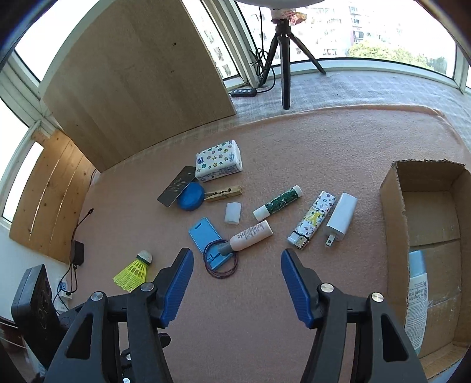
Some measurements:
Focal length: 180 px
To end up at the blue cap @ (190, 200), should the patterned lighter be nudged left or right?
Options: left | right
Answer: left
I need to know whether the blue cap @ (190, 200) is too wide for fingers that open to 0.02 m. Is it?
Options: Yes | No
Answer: Yes
